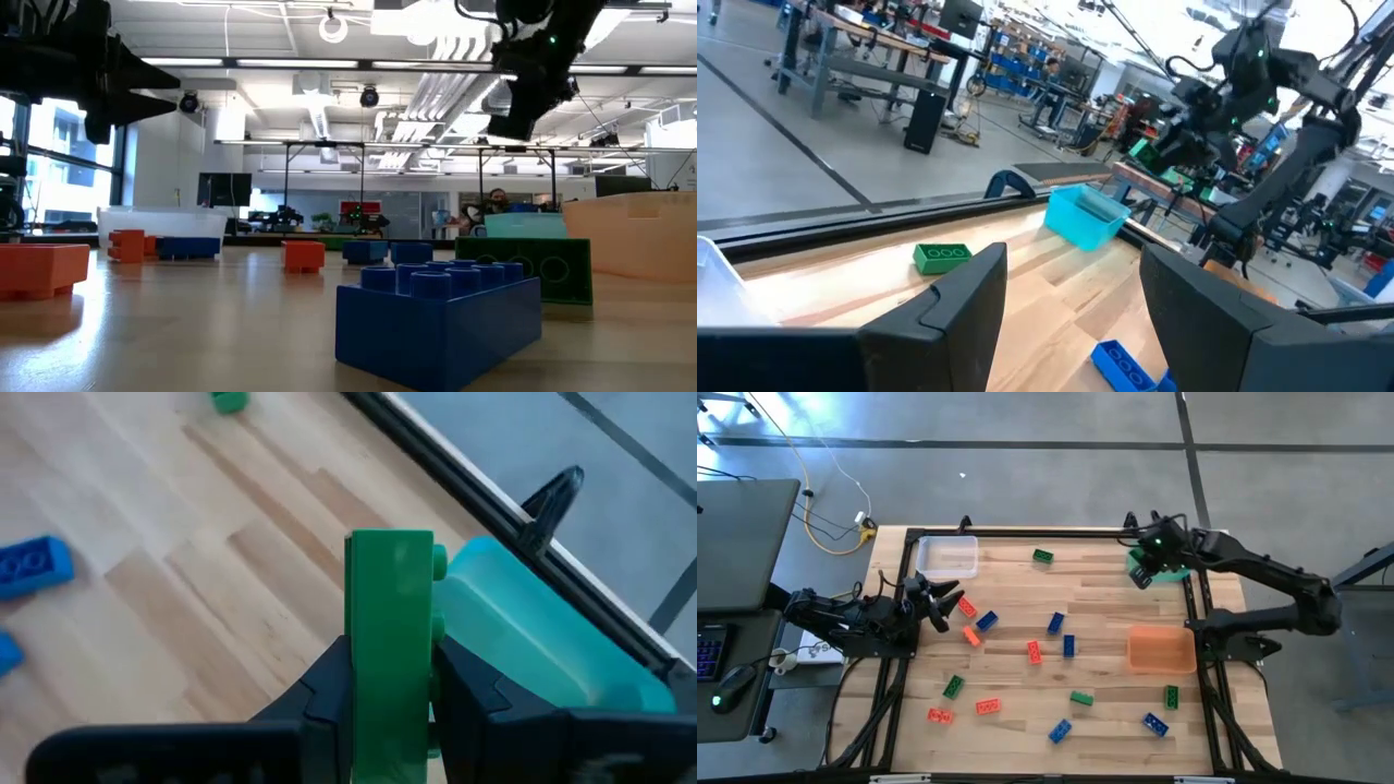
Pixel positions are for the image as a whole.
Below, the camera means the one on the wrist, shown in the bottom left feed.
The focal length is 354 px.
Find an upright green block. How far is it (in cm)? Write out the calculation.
Pixel: (389, 620)
Edge pixels: (351, 656), (430, 656)
Span in pixels = 430 − 351 = 79 px
Actual span ≈ 1.9 cm
Distance = focal length × actual span / span in pixels = 354 × 1.9 / 79 = 8.5 cm
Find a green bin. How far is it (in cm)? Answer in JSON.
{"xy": [546, 637], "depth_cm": 31.0}
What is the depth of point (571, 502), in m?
0.30
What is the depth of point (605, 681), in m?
0.29
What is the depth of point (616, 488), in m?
1.43
